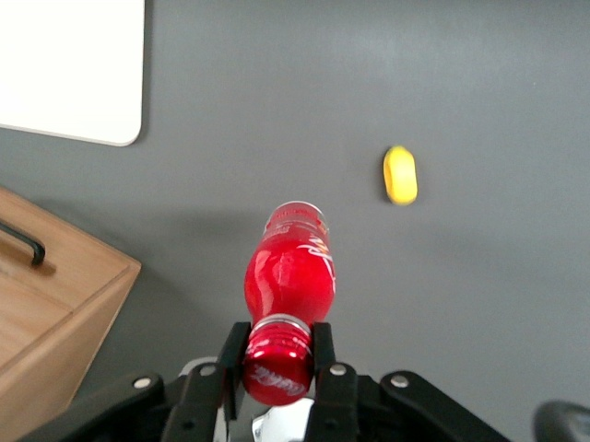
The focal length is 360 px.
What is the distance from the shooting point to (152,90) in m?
0.52

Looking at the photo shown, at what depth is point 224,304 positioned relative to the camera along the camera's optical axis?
2.053 ft

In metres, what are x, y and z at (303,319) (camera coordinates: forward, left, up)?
(0.155, -0.002, -0.043)

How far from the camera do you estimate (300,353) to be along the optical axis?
124mm

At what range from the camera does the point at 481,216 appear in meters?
0.58

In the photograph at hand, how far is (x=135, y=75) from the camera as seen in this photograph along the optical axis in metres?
0.51

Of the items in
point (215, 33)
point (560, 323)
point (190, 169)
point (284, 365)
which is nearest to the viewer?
point (284, 365)

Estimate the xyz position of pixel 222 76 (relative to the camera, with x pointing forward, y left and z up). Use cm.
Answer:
(51.8, 11.2, 21.2)

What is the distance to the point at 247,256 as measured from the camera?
599 mm

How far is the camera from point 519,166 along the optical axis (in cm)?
55.6

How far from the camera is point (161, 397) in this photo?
10.5 cm

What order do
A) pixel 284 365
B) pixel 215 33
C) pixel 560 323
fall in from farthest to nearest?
1. pixel 560 323
2. pixel 215 33
3. pixel 284 365

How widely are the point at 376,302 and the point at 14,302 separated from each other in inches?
20.26

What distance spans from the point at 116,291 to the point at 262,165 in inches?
11.30

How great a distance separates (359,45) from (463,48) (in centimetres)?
15.0

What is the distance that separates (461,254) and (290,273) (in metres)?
0.52

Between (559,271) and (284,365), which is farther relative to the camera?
(559,271)

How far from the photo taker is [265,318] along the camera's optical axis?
0.14 metres

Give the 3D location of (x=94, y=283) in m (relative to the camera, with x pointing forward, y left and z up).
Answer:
(0.497, 0.289, -0.087)

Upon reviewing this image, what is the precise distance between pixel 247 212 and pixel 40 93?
0.35 m

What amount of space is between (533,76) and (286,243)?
1.760ft

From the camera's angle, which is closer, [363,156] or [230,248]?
[363,156]

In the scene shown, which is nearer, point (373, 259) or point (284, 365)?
point (284, 365)
